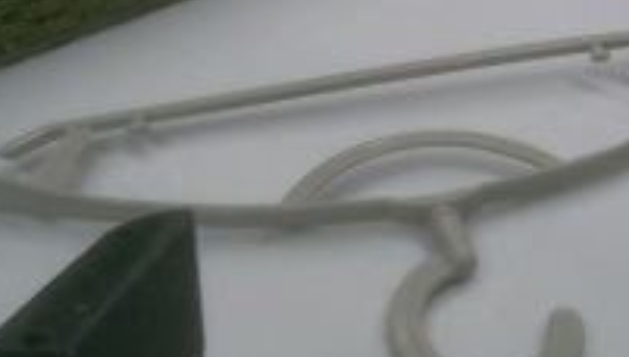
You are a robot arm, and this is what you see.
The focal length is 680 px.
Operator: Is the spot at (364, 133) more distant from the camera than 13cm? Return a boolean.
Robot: true
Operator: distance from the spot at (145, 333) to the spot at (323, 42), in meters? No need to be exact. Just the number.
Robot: 0.33
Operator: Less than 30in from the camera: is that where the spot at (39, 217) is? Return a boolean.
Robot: true
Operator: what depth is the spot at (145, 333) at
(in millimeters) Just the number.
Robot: 82
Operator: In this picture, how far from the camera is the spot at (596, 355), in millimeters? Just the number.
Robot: 211
